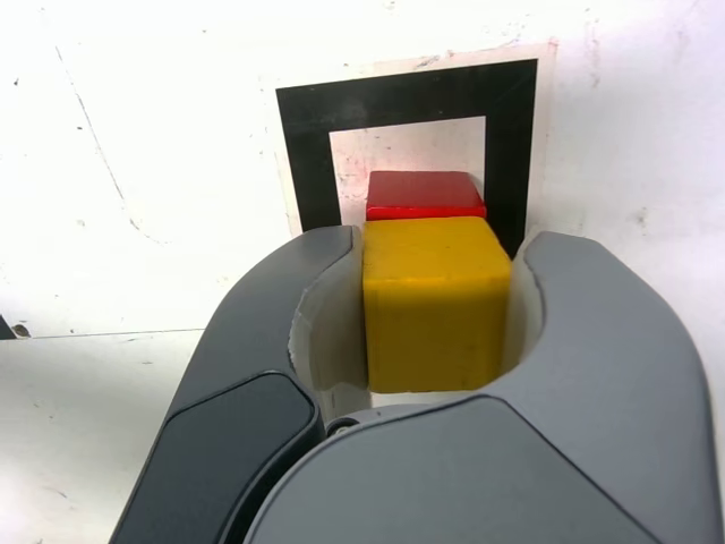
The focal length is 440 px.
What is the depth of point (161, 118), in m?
0.176
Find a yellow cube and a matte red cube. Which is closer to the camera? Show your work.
Yellow cube: pixel (436, 274), depth ≈ 11.4 cm
Matte red cube: pixel (399, 195), depth ≈ 15.9 cm
Comparison: 11.4 < 15.9
Closer to the camera: yellow cube
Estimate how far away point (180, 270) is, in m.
0.212
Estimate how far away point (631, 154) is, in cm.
17.4
